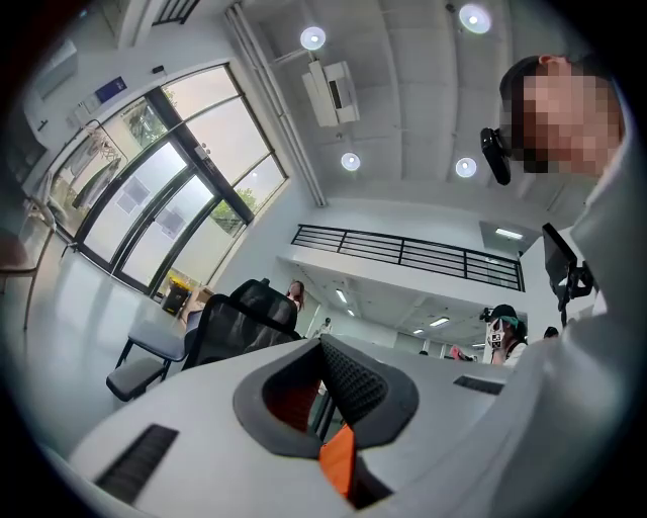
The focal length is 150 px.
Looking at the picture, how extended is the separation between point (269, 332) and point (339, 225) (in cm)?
409.8

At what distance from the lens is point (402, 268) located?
3.045 m

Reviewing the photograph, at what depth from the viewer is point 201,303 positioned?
88.79 inches

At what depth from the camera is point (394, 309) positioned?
477.3 cm

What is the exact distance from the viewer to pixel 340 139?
13.476ft

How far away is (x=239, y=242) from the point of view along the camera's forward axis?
10.891 ft

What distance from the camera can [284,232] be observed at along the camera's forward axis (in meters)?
4.451

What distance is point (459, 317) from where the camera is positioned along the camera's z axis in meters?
3.454

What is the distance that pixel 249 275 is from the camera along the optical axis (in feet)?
11.838

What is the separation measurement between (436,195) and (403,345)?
6.889 m

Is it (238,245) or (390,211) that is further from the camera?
(390,211)

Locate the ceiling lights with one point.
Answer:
[311, 39]

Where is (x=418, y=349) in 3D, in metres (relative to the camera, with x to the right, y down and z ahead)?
(4.735, 4.579, 6.303)

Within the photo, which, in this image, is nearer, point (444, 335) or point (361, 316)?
point (444, 335)

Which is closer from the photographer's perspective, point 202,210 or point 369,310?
point 202,210

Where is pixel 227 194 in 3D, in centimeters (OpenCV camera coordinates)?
(-210.7, -140.8, 290.8)

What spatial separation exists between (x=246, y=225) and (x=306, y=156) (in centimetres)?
250.9

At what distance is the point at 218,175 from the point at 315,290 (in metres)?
5.658
